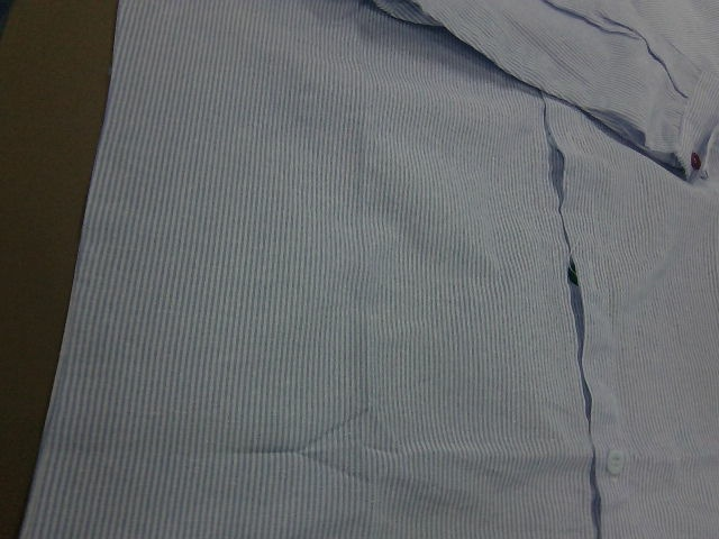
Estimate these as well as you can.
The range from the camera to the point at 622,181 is 36 centimetres.
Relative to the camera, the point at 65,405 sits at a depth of 21 centimetres.
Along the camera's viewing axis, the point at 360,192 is 28 centimetres out.
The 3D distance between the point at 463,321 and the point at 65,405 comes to 19 centimetres.
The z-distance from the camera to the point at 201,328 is 23 centimetres.
